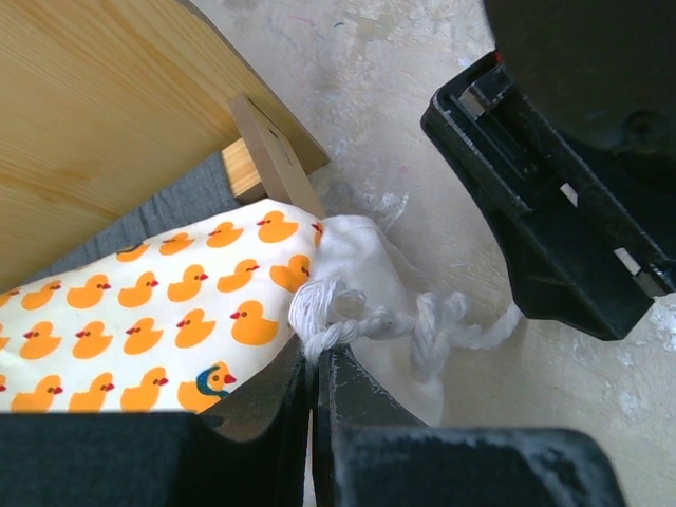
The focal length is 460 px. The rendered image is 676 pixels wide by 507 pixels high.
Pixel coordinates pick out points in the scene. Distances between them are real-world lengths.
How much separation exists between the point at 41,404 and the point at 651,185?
0.673 feet

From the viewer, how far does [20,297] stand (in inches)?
7.36

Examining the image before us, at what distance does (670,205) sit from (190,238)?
167 mm

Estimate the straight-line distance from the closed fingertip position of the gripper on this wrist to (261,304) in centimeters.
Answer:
2.2

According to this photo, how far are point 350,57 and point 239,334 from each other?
0.254 meters

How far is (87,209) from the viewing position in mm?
252

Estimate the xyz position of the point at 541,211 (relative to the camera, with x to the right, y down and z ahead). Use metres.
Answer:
(0.067, -0.014, 0.148)

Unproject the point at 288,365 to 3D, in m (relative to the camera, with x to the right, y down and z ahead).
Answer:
(-0.011, 0.026, 0.104)

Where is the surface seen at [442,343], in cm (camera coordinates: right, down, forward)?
(3.7, 3.2, 16.2)

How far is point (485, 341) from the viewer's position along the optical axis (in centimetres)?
25.0

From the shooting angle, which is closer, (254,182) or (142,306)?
(142,306)

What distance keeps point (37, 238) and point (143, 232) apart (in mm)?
64

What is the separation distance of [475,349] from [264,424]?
0.203m

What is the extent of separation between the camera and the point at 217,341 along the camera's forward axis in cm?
14.6

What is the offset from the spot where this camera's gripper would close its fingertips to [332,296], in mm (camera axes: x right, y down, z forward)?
(4, -12, -8)

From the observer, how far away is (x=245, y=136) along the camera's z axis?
0.715ft

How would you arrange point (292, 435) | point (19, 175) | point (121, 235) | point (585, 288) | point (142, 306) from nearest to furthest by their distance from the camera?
point (292, 435), point (585, 288), point (142, 306), point (19, 175), point (121, 235)

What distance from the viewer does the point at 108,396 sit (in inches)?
5.78

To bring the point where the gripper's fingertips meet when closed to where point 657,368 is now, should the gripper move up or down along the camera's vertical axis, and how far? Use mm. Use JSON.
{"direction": "down", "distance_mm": 32}

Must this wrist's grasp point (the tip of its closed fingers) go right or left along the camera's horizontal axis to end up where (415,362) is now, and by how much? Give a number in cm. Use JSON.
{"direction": "right", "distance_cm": 3.3}

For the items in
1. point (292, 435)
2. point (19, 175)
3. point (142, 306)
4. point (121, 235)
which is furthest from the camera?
point (121, 235)

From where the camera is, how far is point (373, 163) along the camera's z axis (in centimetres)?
30.4

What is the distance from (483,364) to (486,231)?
3.02 inches

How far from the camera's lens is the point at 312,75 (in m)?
0.340

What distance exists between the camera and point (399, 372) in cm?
15.4

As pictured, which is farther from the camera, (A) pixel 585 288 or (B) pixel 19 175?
(B) pixel 19 175

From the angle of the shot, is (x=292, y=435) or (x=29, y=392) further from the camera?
(x=29, y=392)
